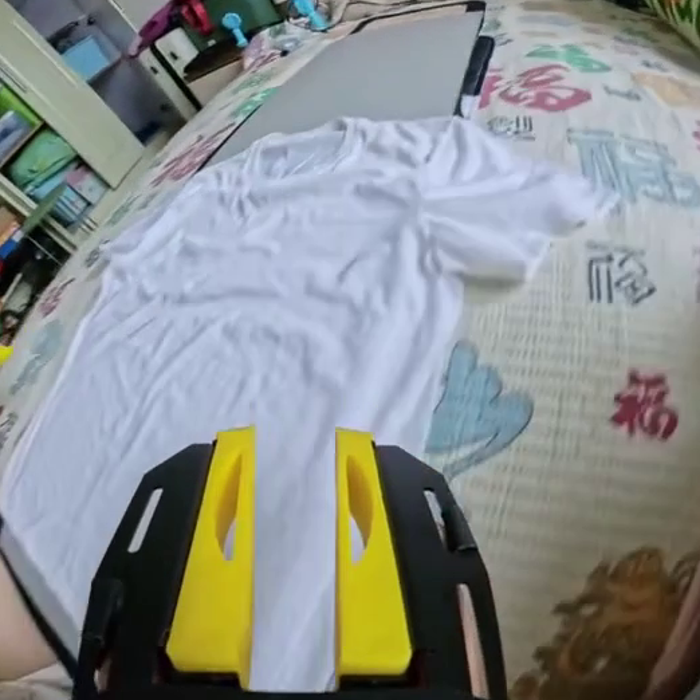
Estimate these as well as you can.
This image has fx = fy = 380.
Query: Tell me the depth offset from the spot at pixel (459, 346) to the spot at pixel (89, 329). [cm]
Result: 22.4
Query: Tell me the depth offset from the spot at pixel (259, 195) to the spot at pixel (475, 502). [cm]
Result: -28.1
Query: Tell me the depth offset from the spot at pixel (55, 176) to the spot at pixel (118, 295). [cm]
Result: -149.1
